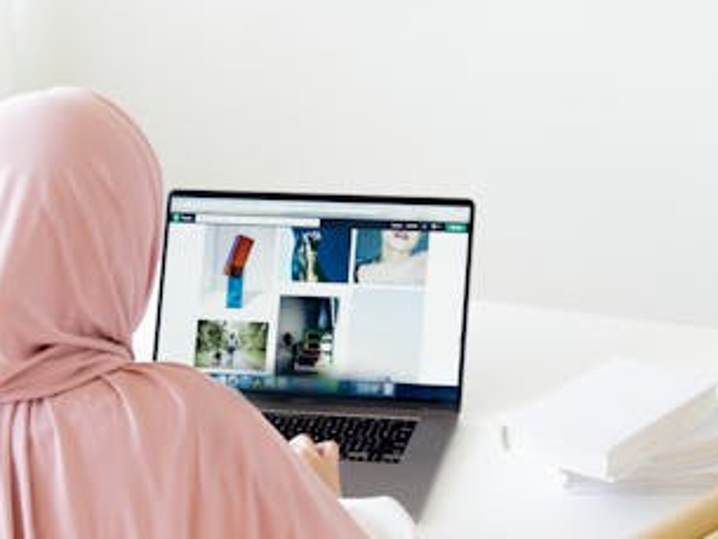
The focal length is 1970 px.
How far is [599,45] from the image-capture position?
3422 millimetres

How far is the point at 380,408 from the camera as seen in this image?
223 cm

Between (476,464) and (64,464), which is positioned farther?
(476,464)

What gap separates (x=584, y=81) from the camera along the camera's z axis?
136 inches

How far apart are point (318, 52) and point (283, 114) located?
16 cm

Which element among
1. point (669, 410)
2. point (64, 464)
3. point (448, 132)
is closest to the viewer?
point (64, 464)

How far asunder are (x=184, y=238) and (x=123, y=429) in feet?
2.24

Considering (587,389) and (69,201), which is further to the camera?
(587,389)

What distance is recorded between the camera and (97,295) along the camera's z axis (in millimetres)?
1653

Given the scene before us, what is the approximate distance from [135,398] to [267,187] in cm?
219

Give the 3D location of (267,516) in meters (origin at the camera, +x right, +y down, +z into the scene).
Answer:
(-0.08, 0.21, 1.66)

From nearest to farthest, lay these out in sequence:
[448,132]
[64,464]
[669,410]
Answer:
[64,464], [669,410], [448,132]

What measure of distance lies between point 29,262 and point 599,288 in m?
2.15

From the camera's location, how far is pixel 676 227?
3520mm

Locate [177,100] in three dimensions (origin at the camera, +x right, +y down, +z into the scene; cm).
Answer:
(-35, -33, 381)

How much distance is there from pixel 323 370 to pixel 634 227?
1427 millimetres

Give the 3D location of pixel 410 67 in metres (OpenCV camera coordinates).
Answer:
(0.09, -0.37, 3.57)

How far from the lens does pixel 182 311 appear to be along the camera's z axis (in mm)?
2267

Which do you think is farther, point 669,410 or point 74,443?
point 669,410

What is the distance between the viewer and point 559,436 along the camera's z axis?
6.78ft

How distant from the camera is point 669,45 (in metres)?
3.38

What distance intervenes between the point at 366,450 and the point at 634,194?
1.50 m

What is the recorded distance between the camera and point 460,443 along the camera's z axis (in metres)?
2.17
